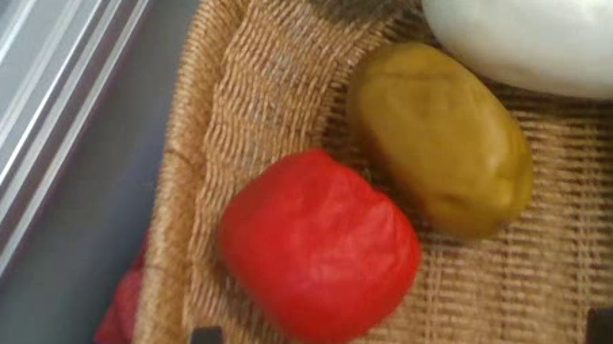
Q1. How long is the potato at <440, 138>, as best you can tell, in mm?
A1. 89 mm.

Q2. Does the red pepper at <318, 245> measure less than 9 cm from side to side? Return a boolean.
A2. True

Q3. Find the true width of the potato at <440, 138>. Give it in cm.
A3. 5.0 cm.

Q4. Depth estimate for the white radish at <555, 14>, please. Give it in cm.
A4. 31.2 cm.

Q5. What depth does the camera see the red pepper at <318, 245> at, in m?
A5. 0.295 m.

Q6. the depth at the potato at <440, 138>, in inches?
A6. 12.1 in.

